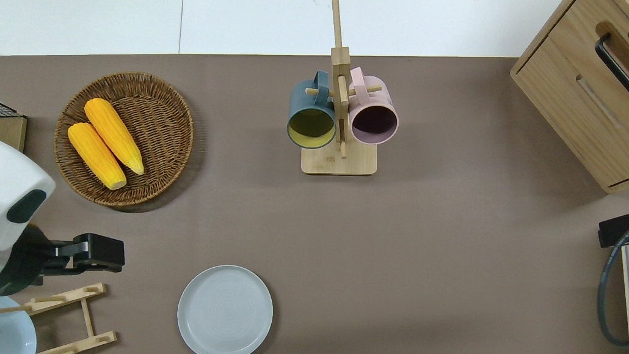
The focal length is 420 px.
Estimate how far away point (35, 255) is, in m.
0.381
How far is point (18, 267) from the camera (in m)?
0.365
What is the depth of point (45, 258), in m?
0.395
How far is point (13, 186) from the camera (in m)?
0.330
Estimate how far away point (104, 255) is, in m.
0.435
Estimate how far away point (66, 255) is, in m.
0.418
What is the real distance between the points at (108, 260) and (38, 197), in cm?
11.4
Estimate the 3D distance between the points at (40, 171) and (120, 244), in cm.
14.0
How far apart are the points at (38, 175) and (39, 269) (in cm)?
10.4
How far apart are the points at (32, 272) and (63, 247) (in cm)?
4.0
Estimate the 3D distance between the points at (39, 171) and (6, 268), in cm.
8.7
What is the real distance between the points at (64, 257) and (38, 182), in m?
0.108
